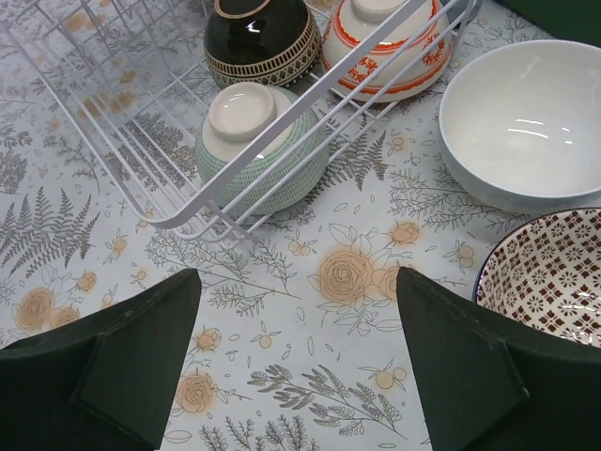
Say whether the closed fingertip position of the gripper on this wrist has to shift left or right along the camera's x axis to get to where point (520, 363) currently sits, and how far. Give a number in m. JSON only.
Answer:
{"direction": "right", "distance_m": 0.040}

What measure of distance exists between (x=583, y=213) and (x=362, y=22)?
0.662 ft

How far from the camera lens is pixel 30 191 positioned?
0.403 meters

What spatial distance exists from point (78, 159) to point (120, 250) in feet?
0.457

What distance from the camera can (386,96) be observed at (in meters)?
0.300

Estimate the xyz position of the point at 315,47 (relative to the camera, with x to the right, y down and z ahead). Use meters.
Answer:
(0.013, -0.163, 0.329)

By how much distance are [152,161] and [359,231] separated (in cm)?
20.6

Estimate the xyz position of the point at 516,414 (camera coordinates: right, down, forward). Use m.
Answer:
(0.039, 0.034, 0.066)

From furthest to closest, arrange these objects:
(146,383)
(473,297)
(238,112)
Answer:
(238,112) > (473,297) > (146,383)

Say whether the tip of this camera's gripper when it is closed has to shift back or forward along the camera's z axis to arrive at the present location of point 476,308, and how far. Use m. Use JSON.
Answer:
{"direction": "back", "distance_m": 0.050}

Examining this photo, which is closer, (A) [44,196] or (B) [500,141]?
(B) [500,141]

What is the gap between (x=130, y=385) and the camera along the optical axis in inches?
3.53

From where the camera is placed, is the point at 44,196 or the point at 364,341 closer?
the point at 364,341

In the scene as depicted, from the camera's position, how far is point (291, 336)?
10.71 inches

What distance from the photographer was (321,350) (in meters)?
0.263

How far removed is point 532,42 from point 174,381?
11.27 inches

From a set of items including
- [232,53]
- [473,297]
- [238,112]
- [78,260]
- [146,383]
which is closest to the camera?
[146,383]

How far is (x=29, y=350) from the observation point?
0.218 ft

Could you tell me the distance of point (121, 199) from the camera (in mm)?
365

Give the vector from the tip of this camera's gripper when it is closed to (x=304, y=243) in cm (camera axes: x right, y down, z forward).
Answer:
(0.4, -0.8, 14.8)

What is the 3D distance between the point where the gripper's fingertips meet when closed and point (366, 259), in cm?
14.1

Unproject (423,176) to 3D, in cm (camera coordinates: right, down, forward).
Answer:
(9.8, -4.3, 29.5)

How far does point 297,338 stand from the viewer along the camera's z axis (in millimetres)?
270

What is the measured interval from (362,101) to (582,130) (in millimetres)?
170

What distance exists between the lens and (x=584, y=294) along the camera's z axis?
8.42 inches

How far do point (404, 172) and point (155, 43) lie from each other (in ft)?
1.130

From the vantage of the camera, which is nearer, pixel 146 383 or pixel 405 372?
pixel 146 383
